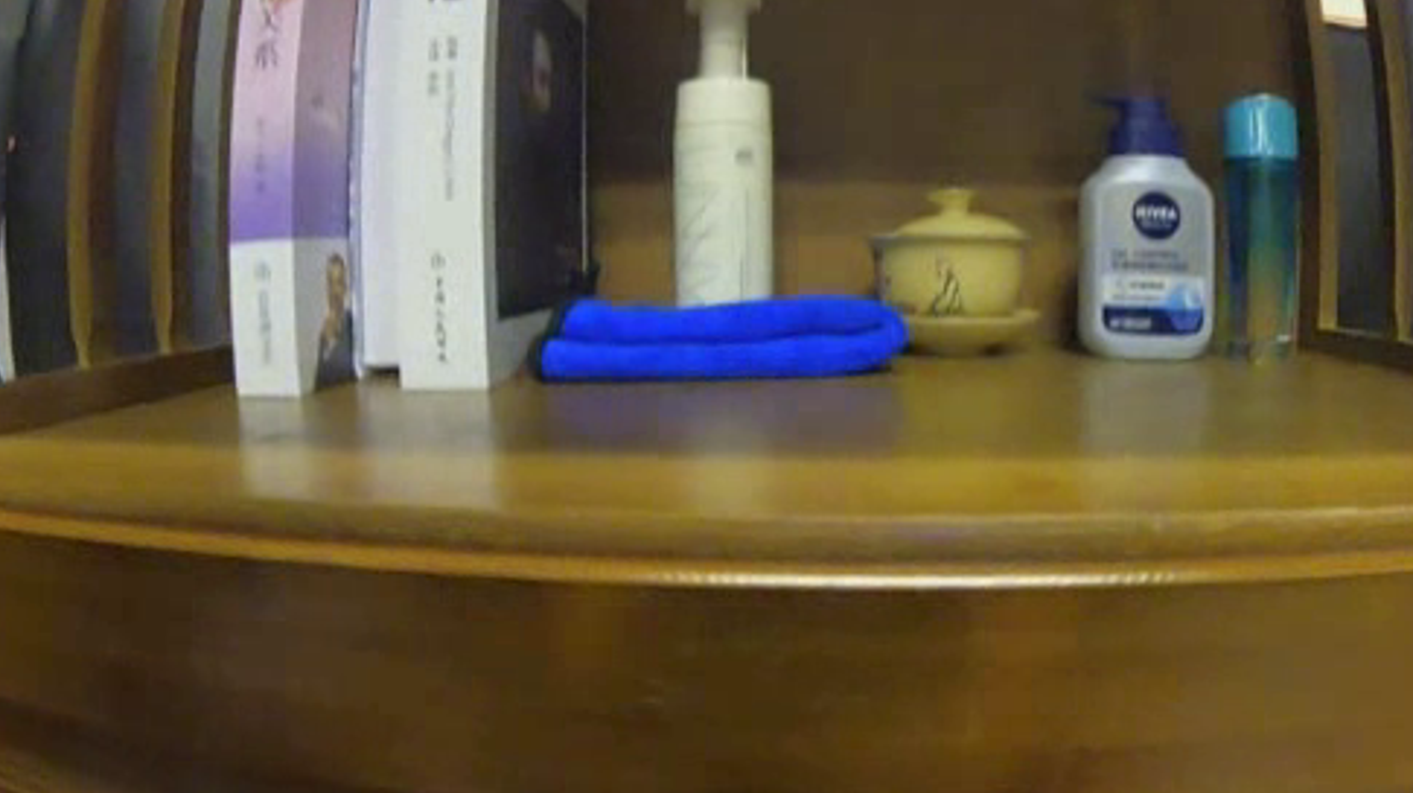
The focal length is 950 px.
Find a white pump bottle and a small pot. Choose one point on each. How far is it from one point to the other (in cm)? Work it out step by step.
White pump bottle: pixel (718, 100), depth: about 38.2 cm
Small pot: pixel (951, 260), depth: about 39.6 cm
Gap across the image: about 12.6 cm
Depth gap = 39.6 - 38.2 = 1.4 cm
Distance = sqrt(gap across the image^2 + depth gap^2) = sqrt(12.6^2 + 1.4^2) = 12.7 cm
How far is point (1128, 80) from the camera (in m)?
0.457
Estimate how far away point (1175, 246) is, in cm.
38.8
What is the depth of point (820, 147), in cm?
47.9
